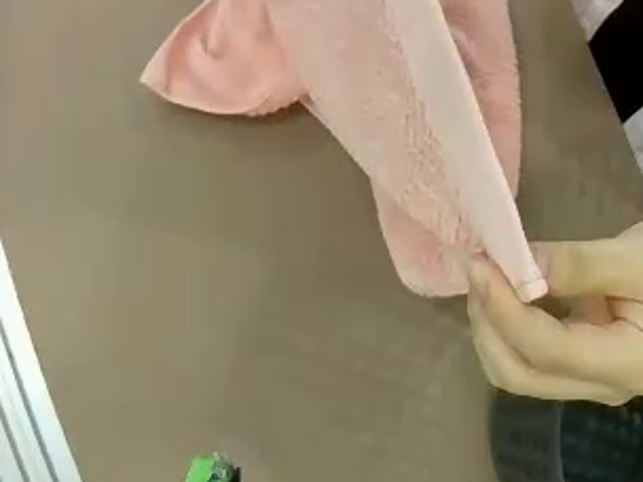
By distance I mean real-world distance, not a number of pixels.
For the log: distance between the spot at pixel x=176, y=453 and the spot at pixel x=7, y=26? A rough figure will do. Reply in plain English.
In the real scene, the spot at pixel x=176, y=453 and the spot at pixel x=7, y=26 are separated by 42cm, point to point.

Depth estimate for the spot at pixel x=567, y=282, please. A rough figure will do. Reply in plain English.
The distance between the camera and the spot at pixel x=567, y=282 comes out to 31cm.

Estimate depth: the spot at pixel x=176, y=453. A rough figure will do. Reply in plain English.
The distance from the camera to the spot at pixel x=176, y=453 is 62cm.

